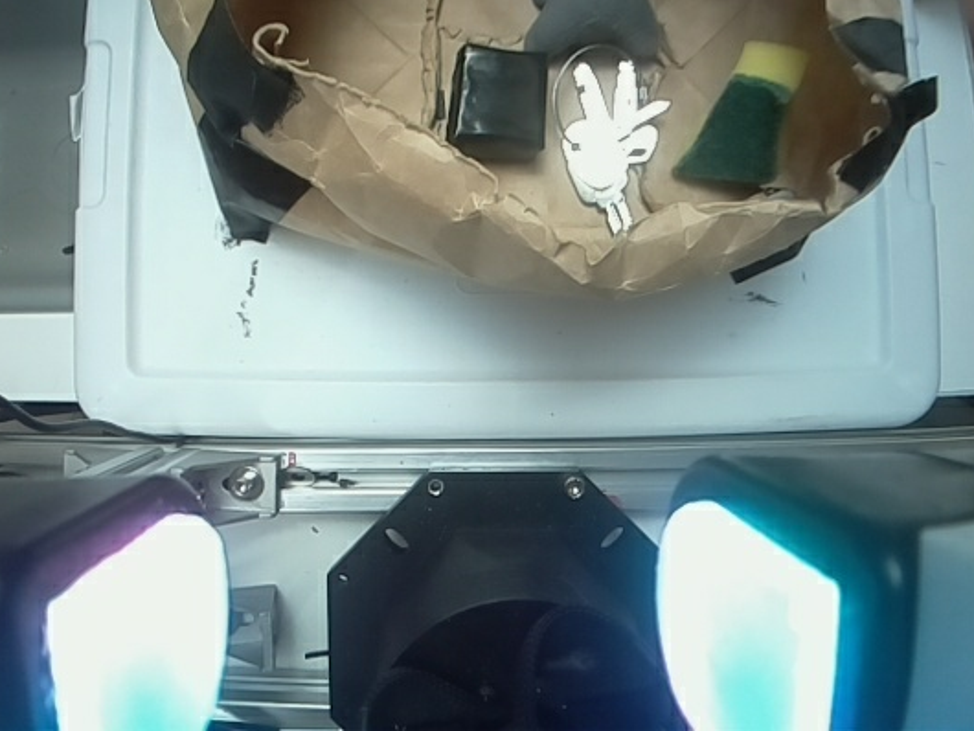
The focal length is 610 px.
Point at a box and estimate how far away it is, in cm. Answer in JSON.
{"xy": [498, 98], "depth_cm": 26.7}
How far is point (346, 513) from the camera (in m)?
0.283
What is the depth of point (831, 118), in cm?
21.5
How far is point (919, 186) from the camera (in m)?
0.286
